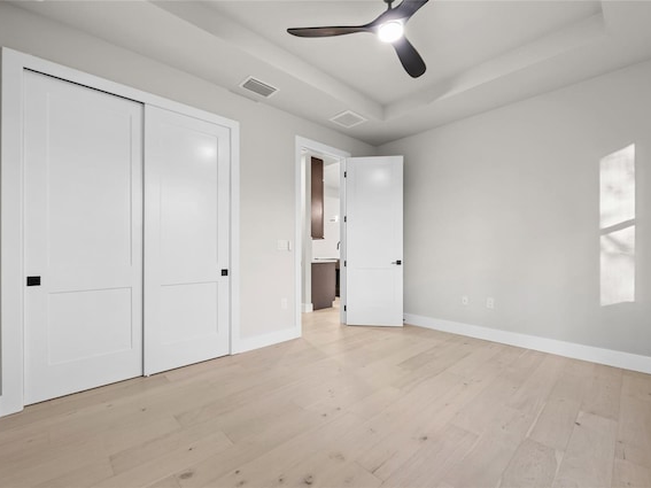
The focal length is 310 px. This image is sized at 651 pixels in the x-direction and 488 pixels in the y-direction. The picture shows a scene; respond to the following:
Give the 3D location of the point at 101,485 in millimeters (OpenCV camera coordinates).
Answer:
(-1018, 1101, 1444)

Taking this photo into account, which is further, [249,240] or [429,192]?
[429,192]

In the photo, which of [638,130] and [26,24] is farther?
[638,130]

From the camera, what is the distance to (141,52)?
2.60 meters

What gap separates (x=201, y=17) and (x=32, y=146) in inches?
58.5

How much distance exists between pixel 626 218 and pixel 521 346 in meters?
1.59

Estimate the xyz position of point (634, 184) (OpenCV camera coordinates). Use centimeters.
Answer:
(274, -53, 265)

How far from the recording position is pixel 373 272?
4358mm

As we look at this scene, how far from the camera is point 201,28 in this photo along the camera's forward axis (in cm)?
232

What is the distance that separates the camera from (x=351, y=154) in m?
4.55

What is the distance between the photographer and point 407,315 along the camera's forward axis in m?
4.45

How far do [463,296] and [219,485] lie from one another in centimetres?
332

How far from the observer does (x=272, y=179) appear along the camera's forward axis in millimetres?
3530

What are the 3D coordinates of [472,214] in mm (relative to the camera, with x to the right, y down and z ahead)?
(1841, -370, 3792)

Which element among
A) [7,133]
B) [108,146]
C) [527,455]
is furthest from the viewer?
[108,146]

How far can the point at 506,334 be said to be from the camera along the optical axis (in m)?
3.45

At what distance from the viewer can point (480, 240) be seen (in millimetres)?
3713

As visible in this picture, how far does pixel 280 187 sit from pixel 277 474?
9.10 feet

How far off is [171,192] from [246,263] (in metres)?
1.00

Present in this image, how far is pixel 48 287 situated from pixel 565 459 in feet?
11.0

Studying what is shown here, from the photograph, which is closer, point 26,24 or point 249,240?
point 26,24

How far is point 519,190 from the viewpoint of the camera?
3.38 meters

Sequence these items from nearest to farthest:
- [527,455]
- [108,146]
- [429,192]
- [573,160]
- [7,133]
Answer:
[527,455]
[7,133]
[108,146]
[573,160]
[429,192]
